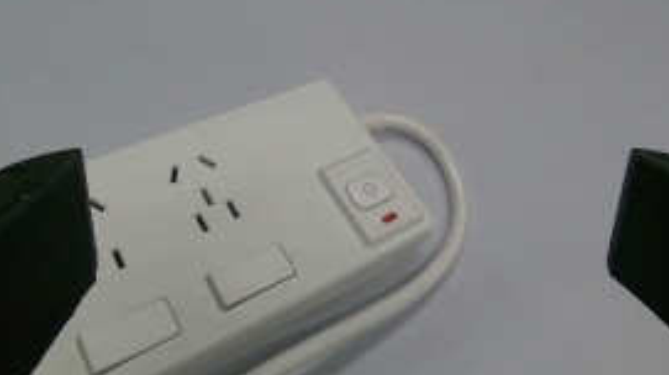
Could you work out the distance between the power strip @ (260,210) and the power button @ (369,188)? 0.044 m.
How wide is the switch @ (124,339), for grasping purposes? 0.013 m.
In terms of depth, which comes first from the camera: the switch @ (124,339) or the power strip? The switch.
